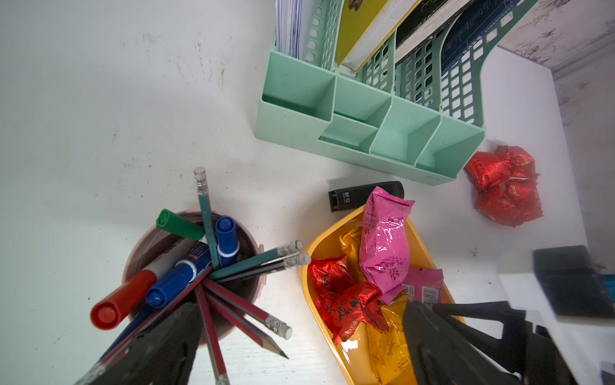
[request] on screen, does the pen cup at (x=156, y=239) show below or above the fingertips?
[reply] Above
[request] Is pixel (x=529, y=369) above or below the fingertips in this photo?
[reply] Below
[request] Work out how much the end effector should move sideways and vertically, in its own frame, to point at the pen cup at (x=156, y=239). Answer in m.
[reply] 0.118 metres to the left, then 0.023 metres down
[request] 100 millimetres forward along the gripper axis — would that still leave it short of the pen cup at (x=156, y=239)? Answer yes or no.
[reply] No
